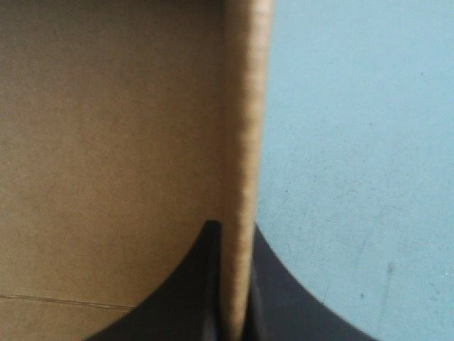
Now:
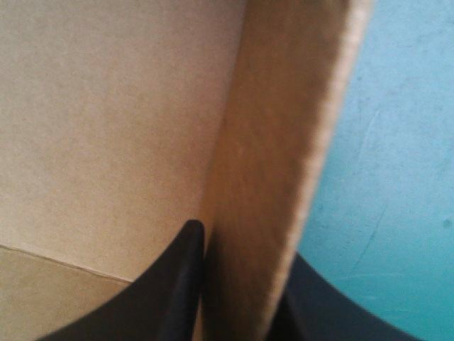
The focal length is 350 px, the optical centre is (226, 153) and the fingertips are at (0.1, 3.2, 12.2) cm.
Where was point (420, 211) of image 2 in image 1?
[347, 287]
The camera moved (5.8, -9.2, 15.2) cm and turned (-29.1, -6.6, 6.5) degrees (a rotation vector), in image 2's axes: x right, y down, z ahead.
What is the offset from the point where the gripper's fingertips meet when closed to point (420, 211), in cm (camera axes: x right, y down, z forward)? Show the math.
In image 1: (347, 287)
Lens distortion: small
With the camera's turn undone = (347, 287) rotated by (29.1, 6.6, -6.5) degrees = (392, 88)
Parallax in y = 88 - 211 = -123 px
Pixels from centre = 88 - 153 = -65 px
Depth = (focal length × move down - pixels from centre × move ahead) / parallax = (350 × (-9.2) - (-65) × 15.2) / (-123) = (-3220 - (-988)) / (-123) = -2232 / (-123) = 18.1 cm
Right of the camera ≈ 9.9 cm
Down from the camera ≈ 2.9 cm
Offset = (right, down, depth) - fingertips = (9.9, 2.9, 18.1) - (0.1, 3.2, 12.2) = (9.8, -0.3, 5.9) cm
If I closed now, would that point be between the fingertips? no
